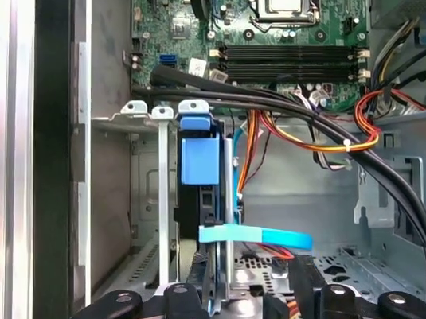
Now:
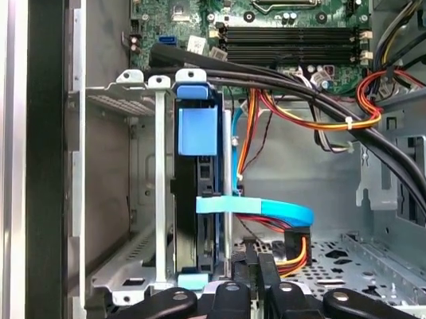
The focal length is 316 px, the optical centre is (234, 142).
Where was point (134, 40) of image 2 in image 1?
[135, 58]
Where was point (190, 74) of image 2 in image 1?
[193, 105]
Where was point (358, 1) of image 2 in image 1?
[356, 20]
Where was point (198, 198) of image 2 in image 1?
[201, 227]
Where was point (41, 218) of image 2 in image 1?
[48, 248]
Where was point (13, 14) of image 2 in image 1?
[15, 31]
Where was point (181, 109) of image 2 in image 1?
[184, 139]
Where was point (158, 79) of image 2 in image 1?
[162, 110]
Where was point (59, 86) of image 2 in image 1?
[65, 119]
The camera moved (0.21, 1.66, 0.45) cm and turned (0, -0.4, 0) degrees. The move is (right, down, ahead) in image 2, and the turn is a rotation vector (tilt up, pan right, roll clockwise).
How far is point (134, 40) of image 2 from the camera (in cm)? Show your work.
Match in image 1: (135, 58)
Lens distortion: small
Corrected for the turn = (135, 58) rotated by (0, 0.4, 0) degrees = (137, 58)
Shift in y = 58 − 40 = 18 px
Pixels from centre = 58 − 142 = -84 px
Depth = (focal length × move down − pixels from centre × move ahead) / shift = (316 × 1.66 − (-84) × 0.45) / 18 = (524.56 − (-37.8)) / 18 = 562.36 / 18 = 31.2 cm
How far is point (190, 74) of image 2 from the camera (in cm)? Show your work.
Match in image 1: (193, 105)
Lens distortion: small
Corrected for the turn = (193, 105) rotated by (0, 0.4, 0) degrees = (195, 105)
Shift in y = 105 − 74 = 31 px
Pixels from centre = 105 − 142 = -37 px
Depth = (focal length × move down − pixels from centre × move ahead) / shift = (316 × 1.66 − (-37) × 0.45) / 31 = (524.56 − (-16.65)) / 31 = 541.21 / 31 = 17.5 cm
